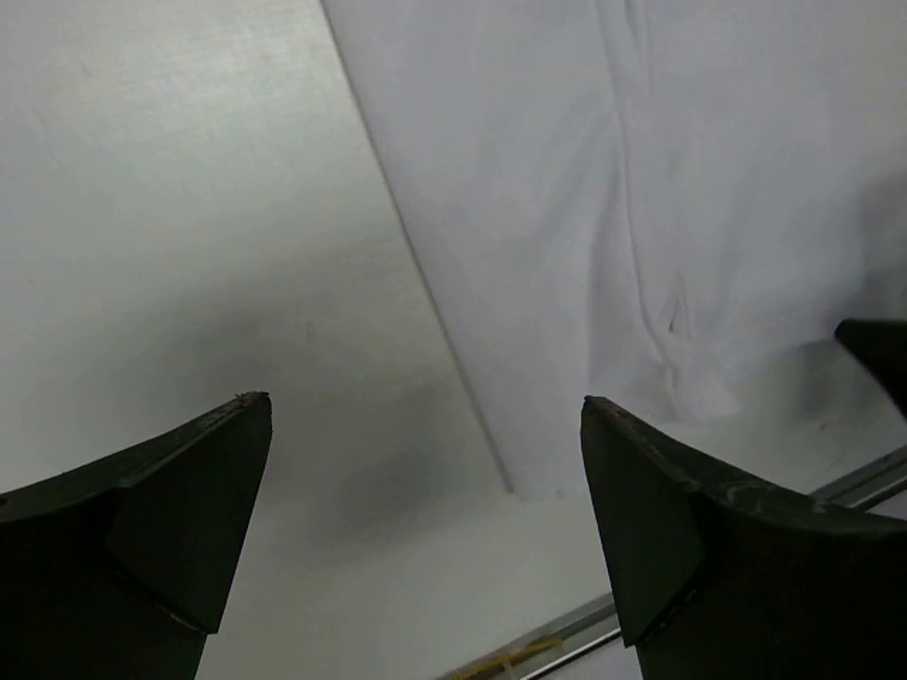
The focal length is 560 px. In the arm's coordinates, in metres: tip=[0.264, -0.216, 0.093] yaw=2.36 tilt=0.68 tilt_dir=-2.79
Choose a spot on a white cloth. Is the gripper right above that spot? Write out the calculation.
White cloth: at (631, 180)
Going straight down, the gripper lands at: (362, 329)
Gap right in the image ≈ 0.123 m
Gap up in the image ≈ 0.060 m
Image right, in the arm's axes = (cos(yaw), sin(yaw)) = (cos(2.36), sin(2.36)) = (-0.710, 0.704)
Image up, in the arm's axes = (-sin(yaw), cos(yaw)) = (-0.704, -0.710)
Move = gap right × image right + gap up × image up = 0.123 × (-0.710, 0.704) + 0.060 × (-0.704, -0.710) = (-0.130, 0.044) m
Target = tip + move = (0.264, -0.216) + (-0.130, 0.044) = (0.134, -0.172) m
Distance to move = √((-0.130)² + 0.044²) = 0.137 m
Lined up (within 0.02 m)? 0.137 ≥ 0.02, so no
